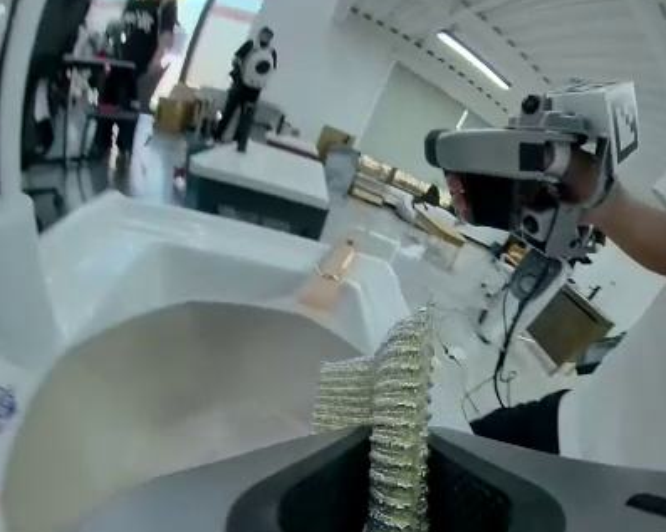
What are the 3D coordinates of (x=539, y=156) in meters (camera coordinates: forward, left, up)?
(0.125, -0.127, 0.077)

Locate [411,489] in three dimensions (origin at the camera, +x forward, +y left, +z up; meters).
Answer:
(0.065, -0.024, -0.079)

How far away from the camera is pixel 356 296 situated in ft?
1.017

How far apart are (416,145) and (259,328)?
17.075ft

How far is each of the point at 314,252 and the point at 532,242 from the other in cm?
29.2

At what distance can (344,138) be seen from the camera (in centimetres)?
420.1

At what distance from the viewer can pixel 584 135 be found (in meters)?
0.115

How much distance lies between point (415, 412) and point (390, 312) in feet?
0.780

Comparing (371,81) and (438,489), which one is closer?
(438,489)

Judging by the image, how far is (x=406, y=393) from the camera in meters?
0.083

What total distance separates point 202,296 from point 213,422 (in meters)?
0.162

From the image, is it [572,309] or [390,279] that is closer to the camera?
[390,279]

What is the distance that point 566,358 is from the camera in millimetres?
1604

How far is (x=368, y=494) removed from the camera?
3.06 inches

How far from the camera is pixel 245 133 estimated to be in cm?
93.7

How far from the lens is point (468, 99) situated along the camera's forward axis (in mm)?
4081

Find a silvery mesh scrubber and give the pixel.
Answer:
(398,443)

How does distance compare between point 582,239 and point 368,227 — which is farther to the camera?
point 368,227
